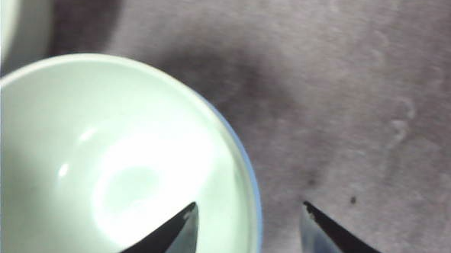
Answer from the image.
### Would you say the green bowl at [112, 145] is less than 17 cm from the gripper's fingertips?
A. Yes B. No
A. Yes

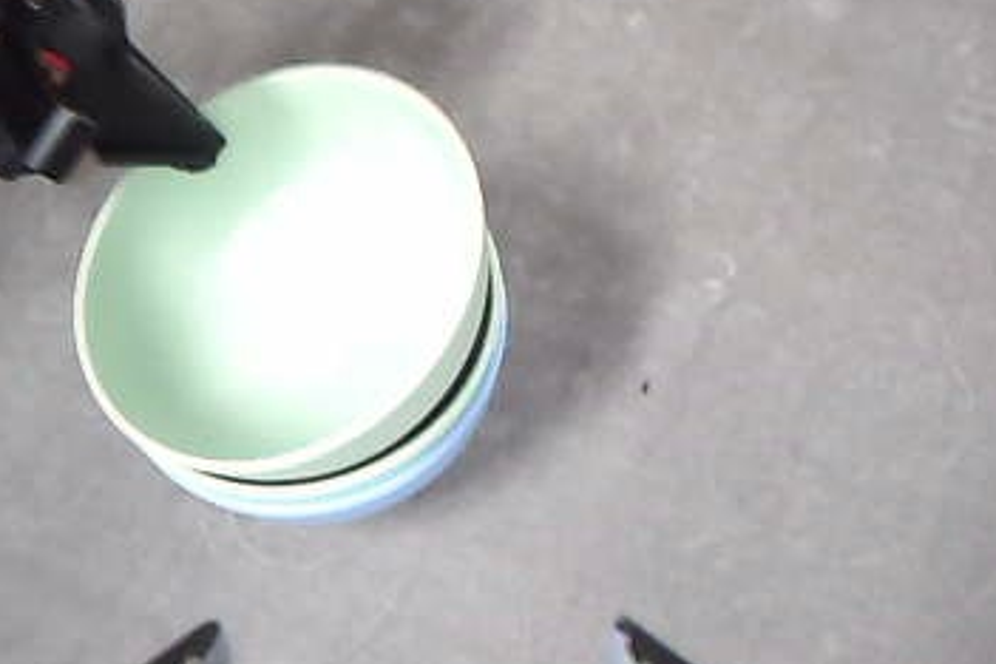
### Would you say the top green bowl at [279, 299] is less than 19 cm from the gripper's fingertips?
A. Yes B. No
B. No

